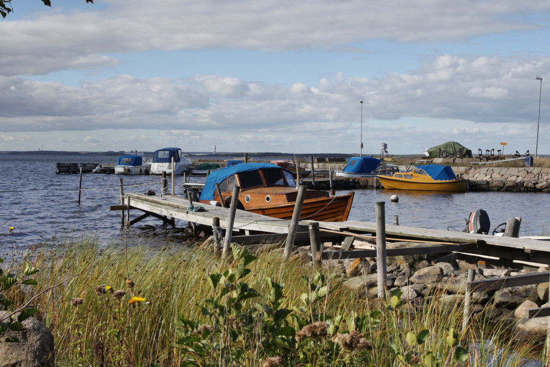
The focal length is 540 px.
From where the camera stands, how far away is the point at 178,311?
498 centimetres

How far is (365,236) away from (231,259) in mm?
4114

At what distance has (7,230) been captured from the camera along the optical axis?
63.1 ft

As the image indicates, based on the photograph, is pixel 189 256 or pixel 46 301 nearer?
pixel 46 301

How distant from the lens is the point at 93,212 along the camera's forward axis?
2807 centimetres

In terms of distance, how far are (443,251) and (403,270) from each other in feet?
2.91

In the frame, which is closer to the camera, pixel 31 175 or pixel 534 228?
pixel 534 228

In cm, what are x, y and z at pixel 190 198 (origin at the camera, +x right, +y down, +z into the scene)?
(-301, 51, 1944)

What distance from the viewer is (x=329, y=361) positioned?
8.54 feet

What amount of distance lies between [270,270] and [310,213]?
9.38m

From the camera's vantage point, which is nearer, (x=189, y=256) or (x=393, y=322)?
(x=393, y=322)

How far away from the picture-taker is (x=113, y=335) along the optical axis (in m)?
3.82

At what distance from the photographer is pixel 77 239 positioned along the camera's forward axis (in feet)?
44.2

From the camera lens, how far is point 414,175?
4022 cm

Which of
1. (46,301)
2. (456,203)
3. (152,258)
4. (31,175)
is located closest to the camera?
(46,301)

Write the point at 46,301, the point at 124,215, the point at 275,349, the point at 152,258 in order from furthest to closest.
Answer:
the point at 124,215, the point at 152,258, the point at 46,301, the point at 275,349

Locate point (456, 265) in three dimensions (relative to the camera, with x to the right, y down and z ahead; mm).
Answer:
(3922, 1757, 11645)

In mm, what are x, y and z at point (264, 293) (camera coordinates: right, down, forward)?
(-96, 1042, 5181)

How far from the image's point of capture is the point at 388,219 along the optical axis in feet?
80.0

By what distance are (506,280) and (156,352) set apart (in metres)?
5.22

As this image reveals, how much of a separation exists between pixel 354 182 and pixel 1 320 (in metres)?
44.5

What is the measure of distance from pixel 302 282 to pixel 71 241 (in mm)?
3767

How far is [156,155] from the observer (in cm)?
6051
